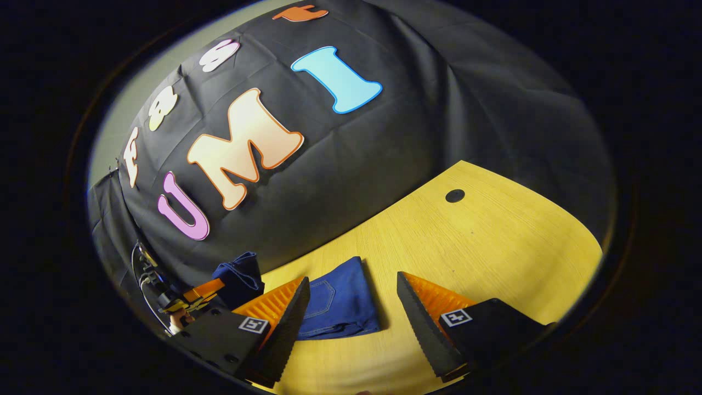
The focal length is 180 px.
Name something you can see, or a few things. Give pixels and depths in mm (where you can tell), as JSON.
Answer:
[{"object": "back pocket", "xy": [319, 298], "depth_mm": 375}, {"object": "black cloth wall", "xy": [356, 164], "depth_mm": 528}, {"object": "lifted denim", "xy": [239, 276]}]

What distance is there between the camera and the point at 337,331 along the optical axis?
26.4 cm

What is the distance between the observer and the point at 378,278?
37.7cm

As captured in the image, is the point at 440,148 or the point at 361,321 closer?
the point at 361,321

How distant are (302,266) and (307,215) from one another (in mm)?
224

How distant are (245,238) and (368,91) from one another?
2.379 ft

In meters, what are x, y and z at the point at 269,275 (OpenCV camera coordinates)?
(-0.359, 0.370, 0.657)

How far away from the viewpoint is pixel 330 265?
1.713 ft

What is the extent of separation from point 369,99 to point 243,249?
0.773m

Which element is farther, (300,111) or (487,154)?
(487,154)

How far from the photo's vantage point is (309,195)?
1.803ft

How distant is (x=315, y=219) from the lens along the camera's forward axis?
58.9 cm

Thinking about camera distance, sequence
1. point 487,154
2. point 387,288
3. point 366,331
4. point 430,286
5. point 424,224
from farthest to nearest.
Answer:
point 487,154 → point 424,224 → point 387,288 → point 366,331 → point 430,286

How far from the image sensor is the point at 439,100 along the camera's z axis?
483 mm

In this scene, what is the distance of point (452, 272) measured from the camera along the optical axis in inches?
10.76

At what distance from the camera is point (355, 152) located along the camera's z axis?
512 millimetres

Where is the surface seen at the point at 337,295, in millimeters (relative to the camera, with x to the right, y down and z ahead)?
(-32, 248, 358)

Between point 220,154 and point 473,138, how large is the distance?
937 mm
